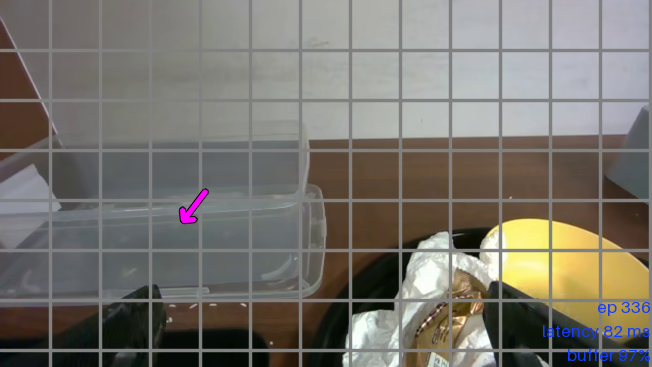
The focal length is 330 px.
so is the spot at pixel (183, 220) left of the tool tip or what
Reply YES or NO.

YES

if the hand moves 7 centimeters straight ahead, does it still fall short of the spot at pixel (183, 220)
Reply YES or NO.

YES

